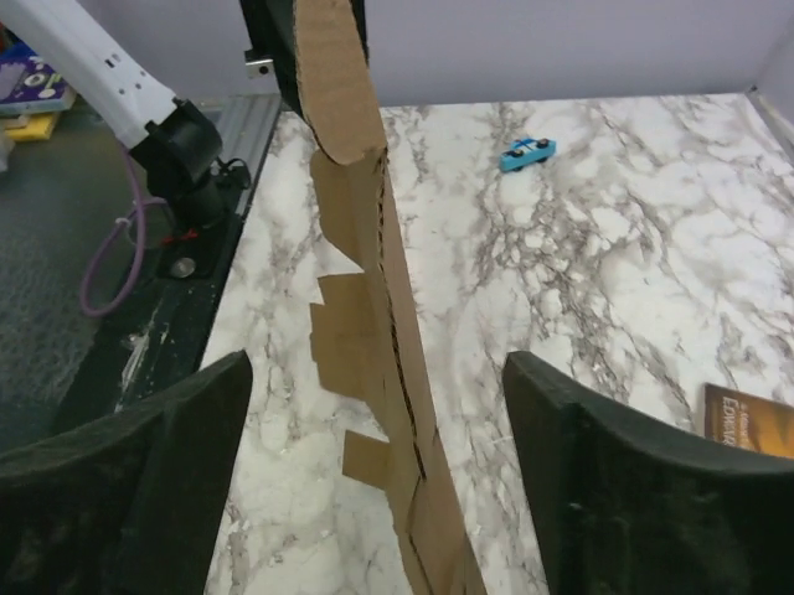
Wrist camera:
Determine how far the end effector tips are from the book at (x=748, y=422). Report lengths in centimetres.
41.2cm.
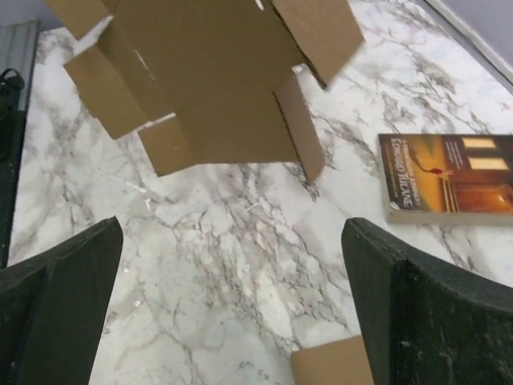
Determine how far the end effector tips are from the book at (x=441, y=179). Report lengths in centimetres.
38.8cm.
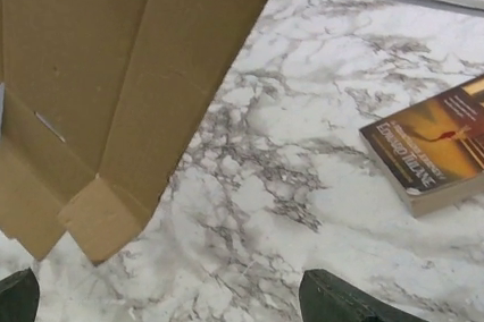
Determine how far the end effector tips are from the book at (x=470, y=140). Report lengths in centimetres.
36.6cm.
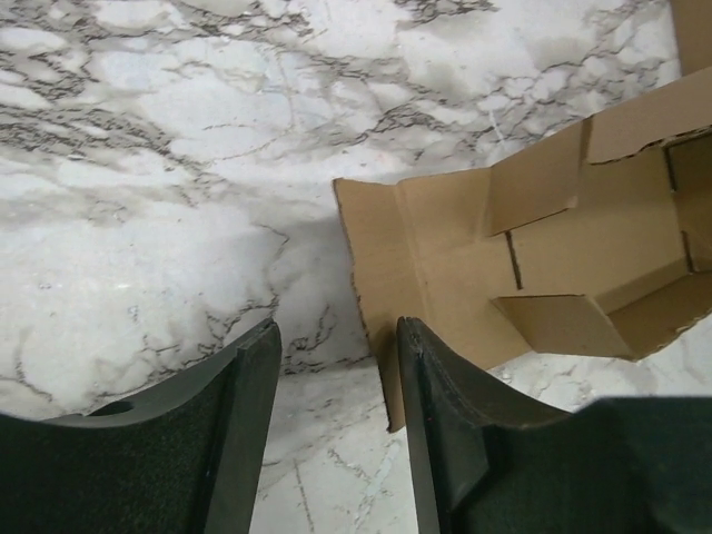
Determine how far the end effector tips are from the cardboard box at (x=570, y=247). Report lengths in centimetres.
14.4cm.
